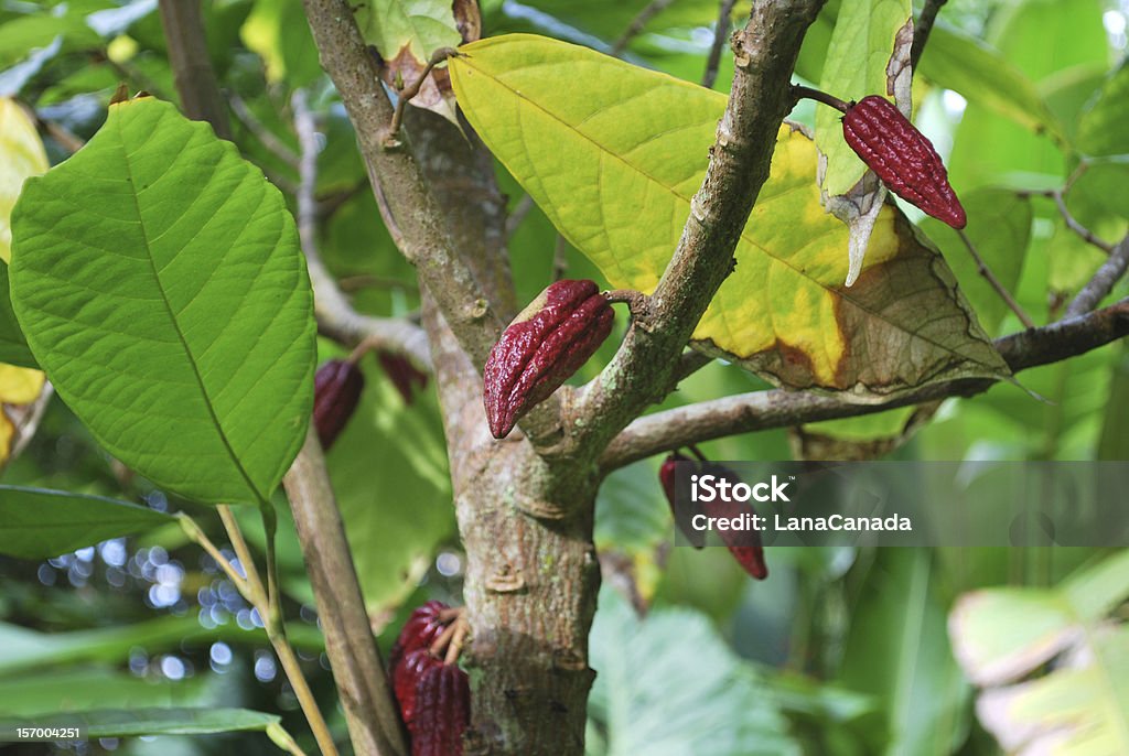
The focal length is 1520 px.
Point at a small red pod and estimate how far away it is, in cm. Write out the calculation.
Position in the image: (902, 158)
Opposite edges: (853, 104), (963, 227)
Size in the image = sqrt((963 - 853)**2 + (227 - 104)**2) = 165 px
Actual size ~ 11.3 cm
Distance from the camera = focal length * actual size / size in the image = 1520 * 11.3 / 165 = 104.1 cm
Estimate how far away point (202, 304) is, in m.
1.27
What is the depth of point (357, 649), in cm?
143.9
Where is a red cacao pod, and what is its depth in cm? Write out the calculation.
Position in the image: (544, 349)
Opposite edges: (486, 420), (597, 285)
Size in the image = sqrt((597 - 486)**2 + (420 - 285)**2) = 175 px
Actual size ~ 12.7 cm
Distance from the camera = focal length * actual size / size in the image = 1520 * 12.7 / 175 = 110.3 cm
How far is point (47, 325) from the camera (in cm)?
122.3
